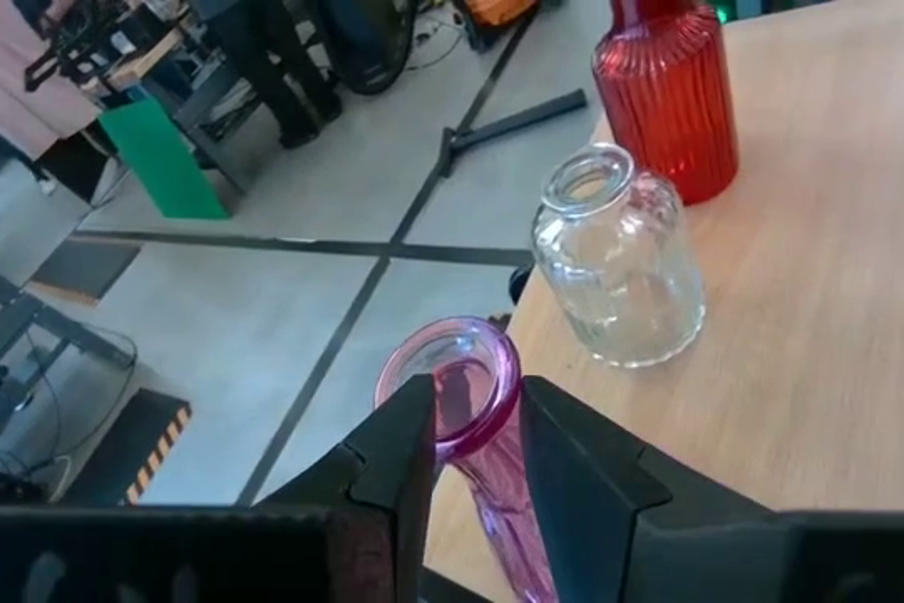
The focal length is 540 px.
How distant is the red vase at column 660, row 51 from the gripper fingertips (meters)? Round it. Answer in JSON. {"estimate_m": 0.21}
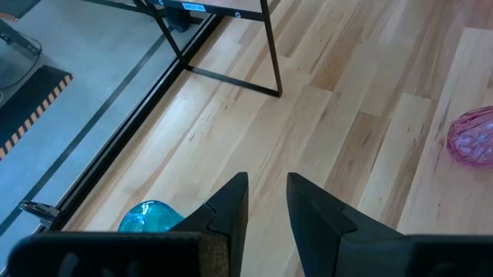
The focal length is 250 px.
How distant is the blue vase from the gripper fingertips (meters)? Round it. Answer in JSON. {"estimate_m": 0.19}
